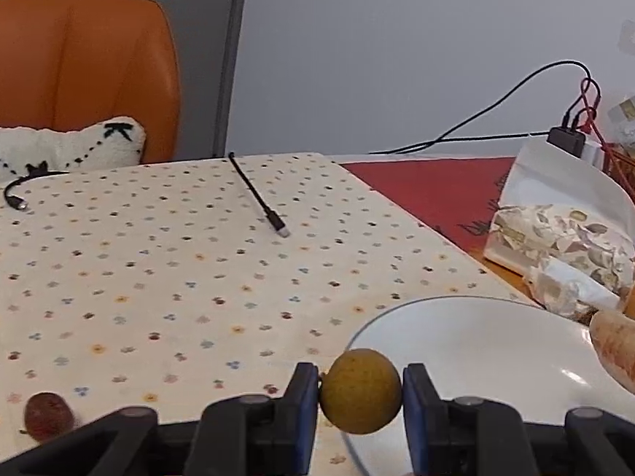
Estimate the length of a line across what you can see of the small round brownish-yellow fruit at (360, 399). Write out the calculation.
True span ≈ 2.4 cm
Edges: (360, 348), (360, 435)
Span in pixels = 435 - 348 = 87 px
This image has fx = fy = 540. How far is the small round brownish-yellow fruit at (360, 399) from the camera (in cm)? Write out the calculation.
Depth = focal length × true span / span in pixels = 540 × 2.4 / 87 = 14.9 cm
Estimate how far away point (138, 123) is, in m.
0.789
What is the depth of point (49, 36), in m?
0.759
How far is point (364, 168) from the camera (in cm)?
65.2
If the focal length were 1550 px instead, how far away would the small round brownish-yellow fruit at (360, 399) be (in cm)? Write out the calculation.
Depth = focal length × true span / span in pixels = 1550 × 2.4 / 87 = 42.8 cm
